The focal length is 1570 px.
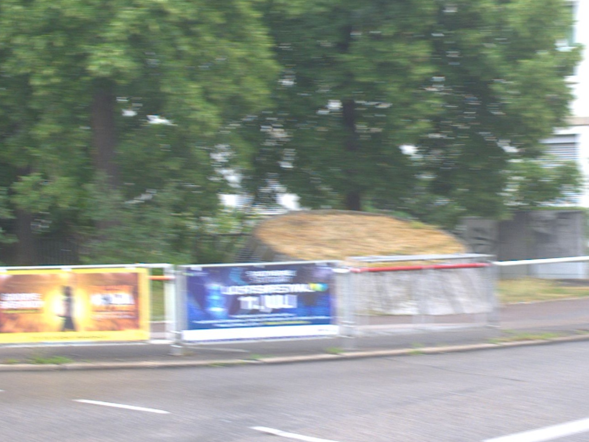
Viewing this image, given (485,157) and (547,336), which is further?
(485,157)

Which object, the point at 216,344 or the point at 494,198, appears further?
the point at 494,198

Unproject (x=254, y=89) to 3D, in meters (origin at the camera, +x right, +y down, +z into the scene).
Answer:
(-0.65, -2.14, 25.82)

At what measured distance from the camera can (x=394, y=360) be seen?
1751 centimetres

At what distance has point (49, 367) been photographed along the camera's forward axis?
17676 mm

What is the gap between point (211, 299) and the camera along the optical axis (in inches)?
721

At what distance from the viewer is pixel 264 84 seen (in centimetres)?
2597

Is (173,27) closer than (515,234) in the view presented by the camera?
Yes

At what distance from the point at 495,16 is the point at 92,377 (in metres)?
16.7

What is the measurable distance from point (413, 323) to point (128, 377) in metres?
6.60

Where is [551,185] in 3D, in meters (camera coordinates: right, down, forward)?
(5.75, -0.79, 35.10)

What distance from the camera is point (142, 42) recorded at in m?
26.8

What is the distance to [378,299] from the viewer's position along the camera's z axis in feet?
76.0

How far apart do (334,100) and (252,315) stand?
12327 millimetres

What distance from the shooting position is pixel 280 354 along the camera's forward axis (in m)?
18.1

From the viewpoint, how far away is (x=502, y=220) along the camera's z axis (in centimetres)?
3451

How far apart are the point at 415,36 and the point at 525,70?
7.22 ft

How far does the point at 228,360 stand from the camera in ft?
58.7

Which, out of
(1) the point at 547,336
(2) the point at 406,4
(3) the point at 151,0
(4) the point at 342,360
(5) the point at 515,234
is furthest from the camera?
(5) the point at 515,234

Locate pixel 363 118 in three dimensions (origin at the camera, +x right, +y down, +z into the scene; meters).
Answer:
(1.41, -2.10, 32.23)

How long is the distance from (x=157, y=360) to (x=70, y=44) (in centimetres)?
652

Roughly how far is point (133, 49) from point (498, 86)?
39.8ft

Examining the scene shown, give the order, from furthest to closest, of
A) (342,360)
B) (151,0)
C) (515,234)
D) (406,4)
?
(515,234), (406,4), (151,0), (342,360)
